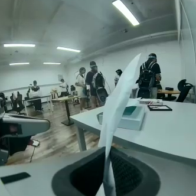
The camera is separated from the spot at <48, 52> by 497 cm.
Comparing the spot at <154, 30> with the spot at <35, 150>, the object at greater depth is the spot at <154, 30>.
A string stretched from the spot at <35, 150> to the spot at <48, 52> would measure 561 cm.
The picture puts the spot at <84, 121> at a depth of 59 cm.
Measured point to point, the spot at <172, 69> and the spot at <84, 121> are 356 cm apart.
Measured in 3D, the distance from the spot at <154, 30> to the spot at <183, 67> is 195 cm.
From the viewpoint of this photo, the spot at <40, 64> is 561 cm away.
